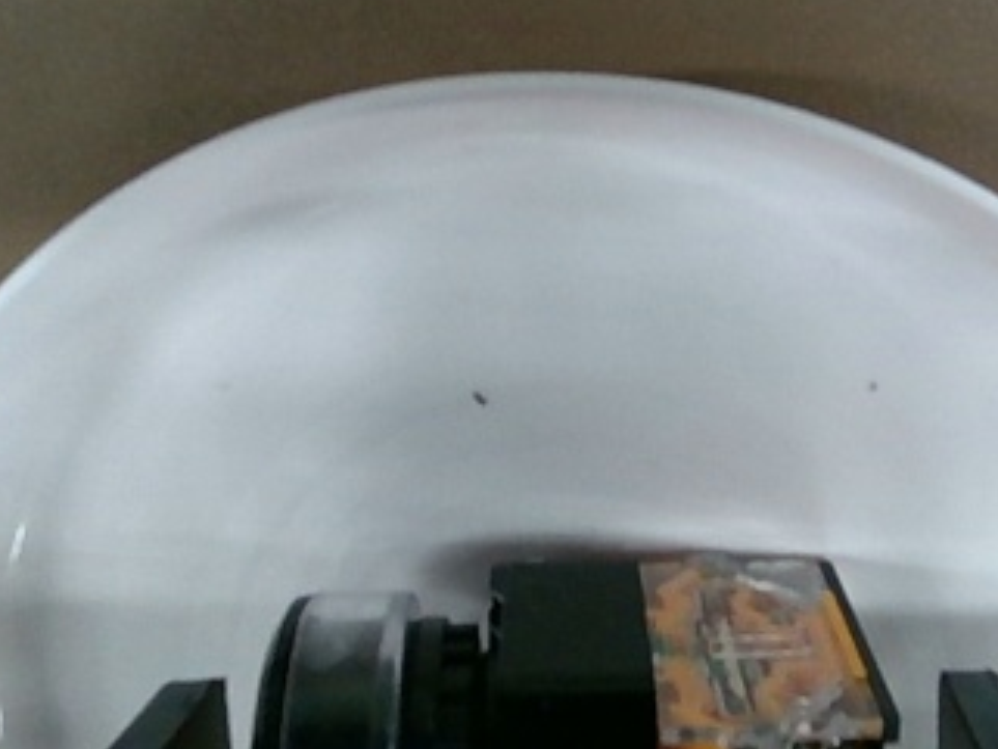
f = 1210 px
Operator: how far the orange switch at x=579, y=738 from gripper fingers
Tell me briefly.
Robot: The gap from the gripper tips to the orange switch at x=579, y=738 is around 3.9cm.
